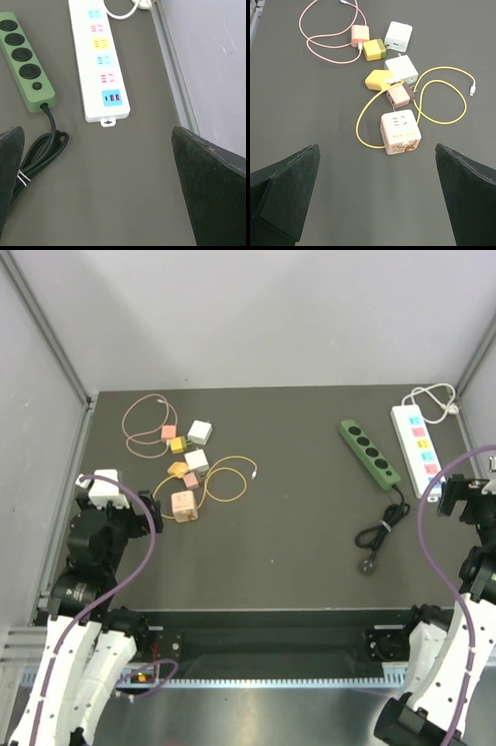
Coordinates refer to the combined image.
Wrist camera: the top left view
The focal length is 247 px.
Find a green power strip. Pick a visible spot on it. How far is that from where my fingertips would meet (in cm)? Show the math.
Where the fingertips would meet: pixel (98, 131), depth: about 14.9 cm
Green power strip: pixel (23, 61), depth: about 43.5 cm
Forward = object depth - fingertip depth = 43.5 - 14.9 = 28.6 cm
Right of the fingertips: about -14.0 cm
Down from the fingertips: about -8.4 cm
Distance = sqrt(forward^2 + right^2 + down^2) = sqrt(28.6^2 + (-14.0)^2 + (-8.4)^2) = 32.9 cm
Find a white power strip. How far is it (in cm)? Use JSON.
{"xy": [99, 58], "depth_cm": 48.0}
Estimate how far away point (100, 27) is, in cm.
51.8
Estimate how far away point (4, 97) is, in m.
0.45
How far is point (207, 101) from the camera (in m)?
0.46
